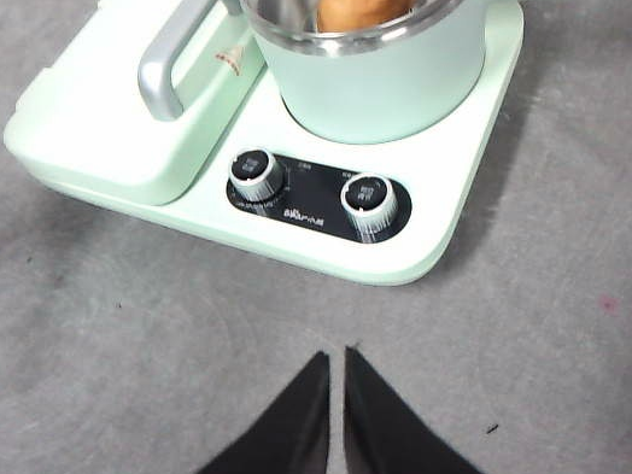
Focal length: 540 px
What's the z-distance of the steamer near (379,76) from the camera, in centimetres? 32
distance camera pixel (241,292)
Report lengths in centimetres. 41
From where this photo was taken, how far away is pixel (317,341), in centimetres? 37
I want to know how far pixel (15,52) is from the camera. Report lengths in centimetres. 65
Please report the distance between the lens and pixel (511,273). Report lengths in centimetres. 36
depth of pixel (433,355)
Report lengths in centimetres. 35
